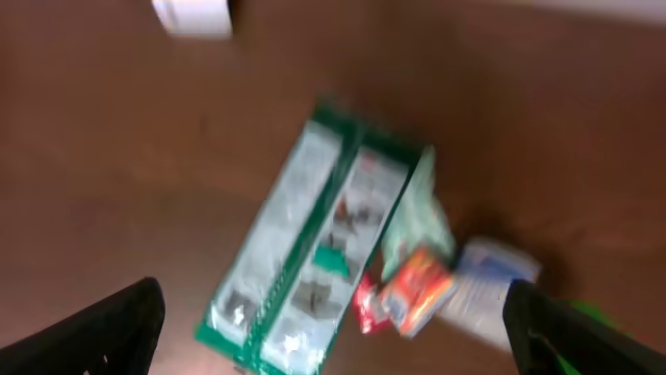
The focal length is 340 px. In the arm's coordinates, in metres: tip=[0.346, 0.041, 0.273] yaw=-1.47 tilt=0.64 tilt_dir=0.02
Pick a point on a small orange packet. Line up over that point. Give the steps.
Small orange packet: at (419, 288)
Spot straight below the gripper: (317, 271)
Error right in the image ≈ 0.103 m
Error up in the image ≈ -0.015 m
Image right, in the arm's axes = (cos(yaw), sin(yaw)) = (cos(-1.47), sin(-1.47)) = (0.101, -0.995)
Image up, in the arm's axes = (-sin(yaw), cos(yaw)) = (0.995, 0.101)
Move = error right × image right + error up × image up = 0.103 × (0.101, -0.995) + (-0.015) × (0.995, 0.101) = (-0.005, -0.104) m
New position = tip + move = (0.346, 0.041) + (-0.005, -0.104) = (0.341, -0.063) m
Distance to move = √((-0.005)² + (-0.104)²) = 0.104 m
Already lined up (within 0.02 m)? 0.104 ≥ 0.02, so no
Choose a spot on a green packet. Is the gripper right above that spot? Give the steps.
Green packet: at (278, 305)
Spot straight below the gripper: (317, 271)
Error right in the image ≈ -0.040 m
Error up in the image ≈ -0.035 m
Image right, in the arm's axes = (cos(yaw), sin(yaw)) = (cos(-1.47), sin(-1.47)) = (0.101, -0.995)
Image up, in the arm's axes = (-sin(yaw), cos(yaw)) = (0.995, 0.101)
Move = error right × image right + error up × image up = -0.040 × (0.101, -0.995) + (-0.035) × (0.995, 0.101) = (-0.039, 0.036) m
New position = tip + move = (0.346, 0.041) + (-0.039, 0.036) = (0.307, 0.077) m
Distance to move = √((-0.039)² + 0.036²) = 0.053 m
Lined up (within 0.02 m)? 0.053 ≥ 0.02, so no
